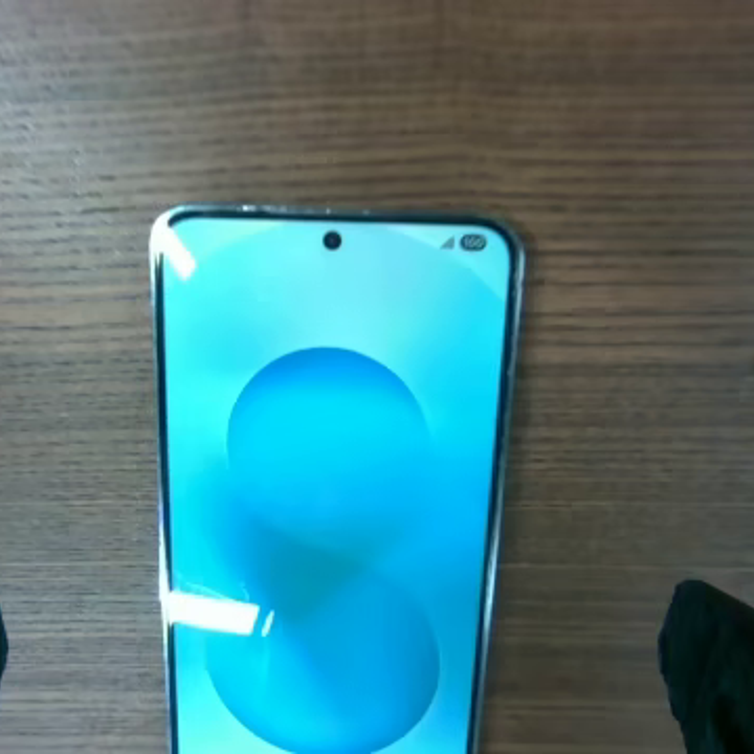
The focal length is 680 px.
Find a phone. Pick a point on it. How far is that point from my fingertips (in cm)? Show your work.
Where the fingertips would meet: pixel (332, 618), depth ≈ 9.5 cm
Phone: pixel (340, 313), depth ≈ 14.0 cm
Ahead = object depth − fingertip depth = 14.0 − 9.5 = 4.5 cm
Right of the fingertips ≈ 0.1 cm
Down from the fingertips ≈ -4.7 cm
Distance = √(ahead² + right² + down²) = √(4.5² + 0.1² + (-4.7)²) = 6.5 cm
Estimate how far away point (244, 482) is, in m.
0.150
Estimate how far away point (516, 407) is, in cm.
14.3
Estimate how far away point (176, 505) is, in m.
0.153
